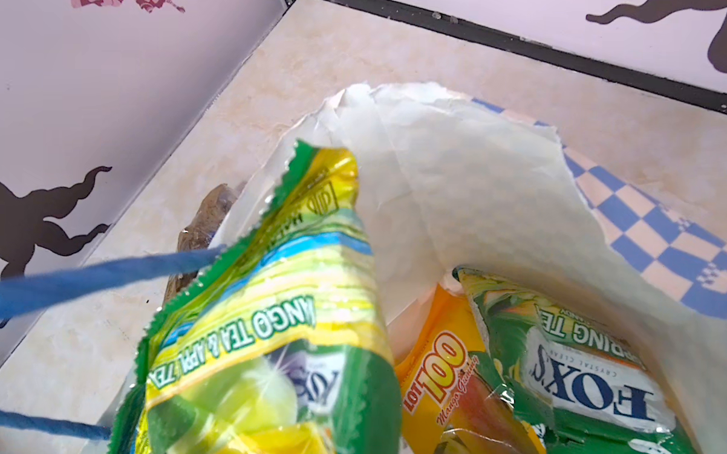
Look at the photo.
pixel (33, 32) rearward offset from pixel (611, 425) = 0.26 metres
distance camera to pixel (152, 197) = 0.56 metres
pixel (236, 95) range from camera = 0.60 metres
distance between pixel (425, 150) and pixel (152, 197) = 0.48 metres
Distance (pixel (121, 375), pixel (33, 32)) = 0.37 metres
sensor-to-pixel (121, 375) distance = 0.45 metres
